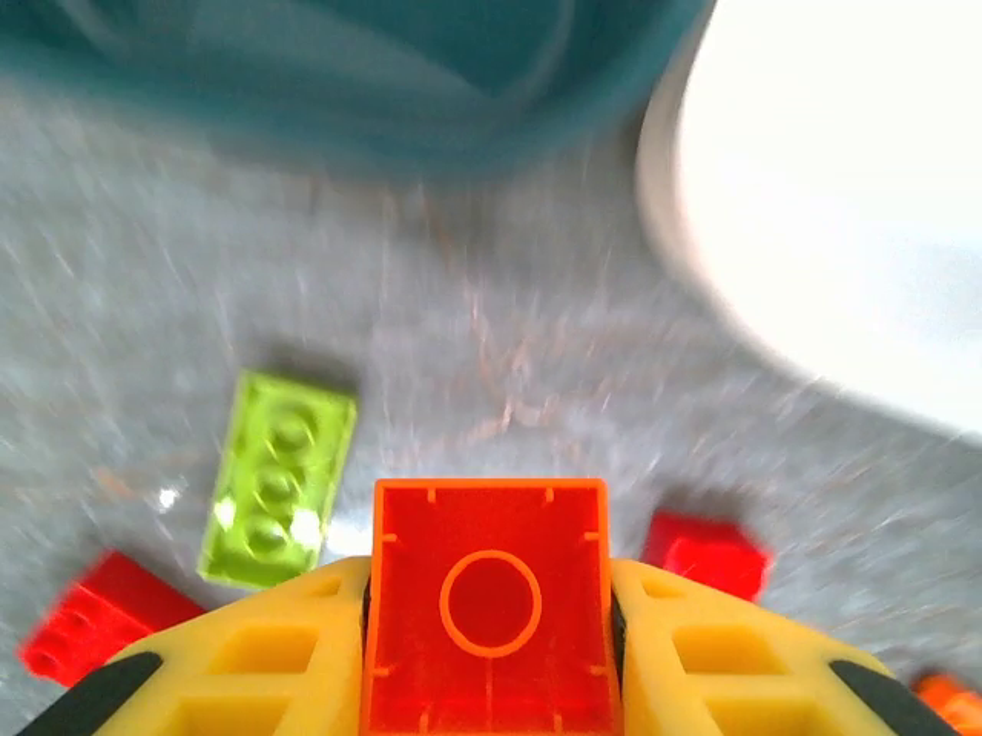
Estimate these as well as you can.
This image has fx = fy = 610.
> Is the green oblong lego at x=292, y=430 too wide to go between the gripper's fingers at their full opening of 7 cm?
No
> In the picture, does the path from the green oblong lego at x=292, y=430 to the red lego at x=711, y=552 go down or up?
down
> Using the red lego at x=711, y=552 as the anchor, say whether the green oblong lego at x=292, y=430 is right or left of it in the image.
left
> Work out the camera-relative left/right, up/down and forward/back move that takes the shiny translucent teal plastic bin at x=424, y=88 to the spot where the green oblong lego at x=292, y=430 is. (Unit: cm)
4 to the left; 9 down; 1 forward
